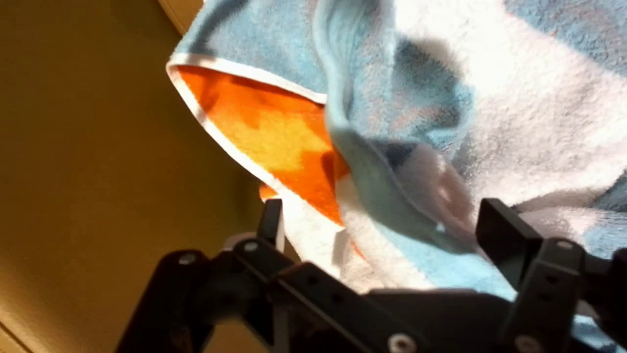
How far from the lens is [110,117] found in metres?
0.225

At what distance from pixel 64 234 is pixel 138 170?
0.065 metres

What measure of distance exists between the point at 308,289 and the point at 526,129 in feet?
0.592

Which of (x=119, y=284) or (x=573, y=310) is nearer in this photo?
(x=573, y=310)

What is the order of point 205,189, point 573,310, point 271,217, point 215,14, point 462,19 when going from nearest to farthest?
point 573,310 < point 271,217 < point 462,19 < point 215,14 < point 205,189

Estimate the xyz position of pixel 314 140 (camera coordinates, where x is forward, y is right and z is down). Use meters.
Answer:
(0.230, -0.001, -0.024)

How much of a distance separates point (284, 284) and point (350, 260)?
160 millimetres

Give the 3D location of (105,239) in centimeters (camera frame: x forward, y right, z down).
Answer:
(19.1, -11.1, 3.3)

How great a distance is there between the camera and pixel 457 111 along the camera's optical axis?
206 mm

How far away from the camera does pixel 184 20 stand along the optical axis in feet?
1.062

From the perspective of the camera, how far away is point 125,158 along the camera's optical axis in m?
0.223

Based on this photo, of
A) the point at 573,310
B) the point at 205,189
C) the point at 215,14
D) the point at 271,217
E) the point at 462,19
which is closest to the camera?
the point at 573,310

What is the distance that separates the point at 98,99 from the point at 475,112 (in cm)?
22.9

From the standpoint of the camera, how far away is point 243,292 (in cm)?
11.5

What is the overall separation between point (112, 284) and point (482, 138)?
0.720 feet

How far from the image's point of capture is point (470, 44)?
0.624ft

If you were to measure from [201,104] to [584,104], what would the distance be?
0.230 meters

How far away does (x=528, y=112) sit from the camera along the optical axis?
0.205 metres

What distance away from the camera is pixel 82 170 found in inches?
7.65

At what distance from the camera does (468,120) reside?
0.694ft

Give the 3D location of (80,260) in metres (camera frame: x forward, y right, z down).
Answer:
(0.175, -0.115, 0.041)

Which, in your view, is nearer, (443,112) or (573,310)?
(573,310)

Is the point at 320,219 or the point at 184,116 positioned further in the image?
the point at 184,116
